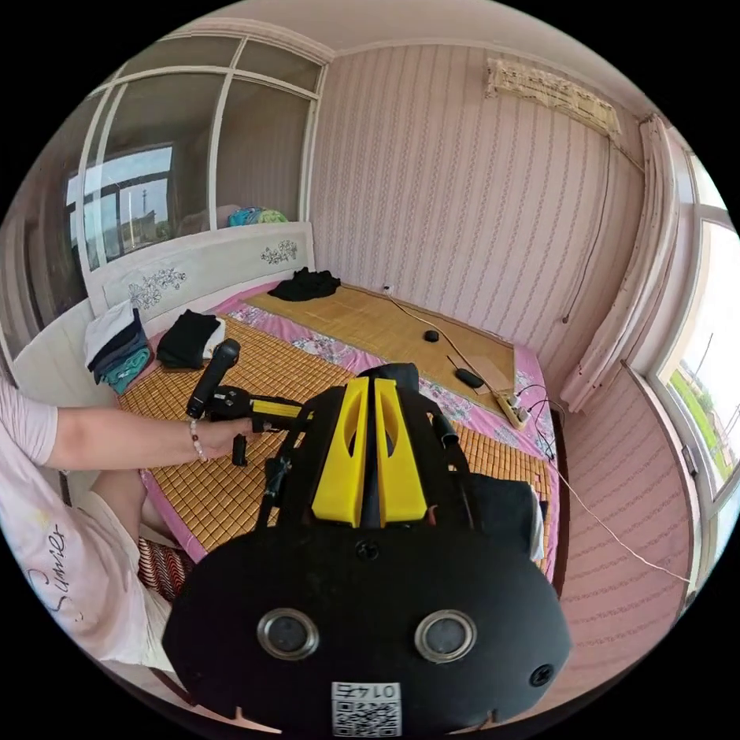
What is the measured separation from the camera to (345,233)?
181.8 centimetres

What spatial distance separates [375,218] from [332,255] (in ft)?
1.867

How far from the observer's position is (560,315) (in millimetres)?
1328

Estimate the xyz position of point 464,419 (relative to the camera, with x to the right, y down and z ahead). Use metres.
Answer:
(0.417, 0.216, 0.906)

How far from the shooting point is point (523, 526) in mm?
408

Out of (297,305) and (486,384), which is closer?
(486,384)

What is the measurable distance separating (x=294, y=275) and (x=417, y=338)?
127.7 cm

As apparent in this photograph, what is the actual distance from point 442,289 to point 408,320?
0.464 meters

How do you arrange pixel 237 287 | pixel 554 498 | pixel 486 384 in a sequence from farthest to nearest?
pixel 237 287 > pixel 486 384 > pixel 554 498

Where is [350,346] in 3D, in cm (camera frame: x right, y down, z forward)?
(-10.6, -12.8, 121.2)

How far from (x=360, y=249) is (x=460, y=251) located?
868 millimetres

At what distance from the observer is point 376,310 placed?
1.646m

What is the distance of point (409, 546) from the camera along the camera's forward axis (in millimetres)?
44

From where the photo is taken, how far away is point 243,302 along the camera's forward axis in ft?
4.815

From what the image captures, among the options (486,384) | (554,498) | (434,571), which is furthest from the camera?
(486,384)

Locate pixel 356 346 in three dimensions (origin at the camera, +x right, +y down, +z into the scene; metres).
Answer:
(-0.076, -0.129, 1.220)

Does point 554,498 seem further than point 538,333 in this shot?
No

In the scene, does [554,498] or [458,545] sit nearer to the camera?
[458,545]

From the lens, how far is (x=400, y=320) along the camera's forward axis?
62.08 inches

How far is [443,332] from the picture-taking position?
5.069 ft

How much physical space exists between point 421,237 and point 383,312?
28.19 inches

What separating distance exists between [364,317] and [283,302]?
621mm

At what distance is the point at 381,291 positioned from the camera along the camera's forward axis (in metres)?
1.996
